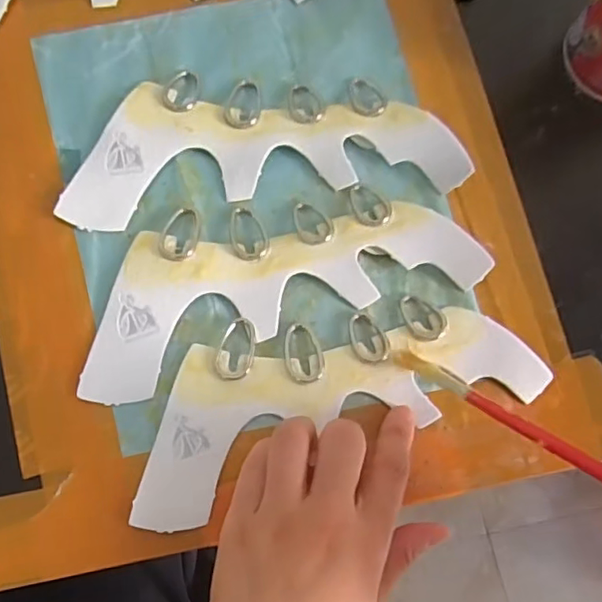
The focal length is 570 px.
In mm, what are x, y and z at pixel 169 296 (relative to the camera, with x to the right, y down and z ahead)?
(-70, -1, 302)

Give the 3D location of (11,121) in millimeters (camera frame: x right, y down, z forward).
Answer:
(-162, -98, 326)

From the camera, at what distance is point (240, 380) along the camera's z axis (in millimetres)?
295

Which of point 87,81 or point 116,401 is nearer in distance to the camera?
point 116,401

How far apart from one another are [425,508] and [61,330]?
2.925ft

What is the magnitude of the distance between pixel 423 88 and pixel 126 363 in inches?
9.15

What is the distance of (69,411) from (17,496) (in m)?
0.050

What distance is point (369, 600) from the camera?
23.9 cm

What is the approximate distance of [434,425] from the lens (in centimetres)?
30.7

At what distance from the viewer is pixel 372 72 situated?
37.9 centimetres

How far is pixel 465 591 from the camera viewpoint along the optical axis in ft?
3.286

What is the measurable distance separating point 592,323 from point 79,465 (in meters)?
0.287

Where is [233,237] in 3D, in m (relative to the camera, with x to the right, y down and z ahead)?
(-0.039, -0.032, 0.324)

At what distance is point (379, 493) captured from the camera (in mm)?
257

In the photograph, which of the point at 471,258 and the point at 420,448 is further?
the point at 471,258

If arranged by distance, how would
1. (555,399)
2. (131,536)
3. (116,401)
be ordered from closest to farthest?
1. (131,536)
2. (116,401)
3. (555,399)

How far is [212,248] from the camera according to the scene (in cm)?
31.6

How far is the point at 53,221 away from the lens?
1.011 ft

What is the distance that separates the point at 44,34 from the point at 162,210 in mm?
128

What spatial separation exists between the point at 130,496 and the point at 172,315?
97 millimetres

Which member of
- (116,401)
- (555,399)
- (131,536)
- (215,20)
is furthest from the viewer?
(215,20)

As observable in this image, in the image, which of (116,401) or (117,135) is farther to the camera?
(117,135)

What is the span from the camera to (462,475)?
297 mm
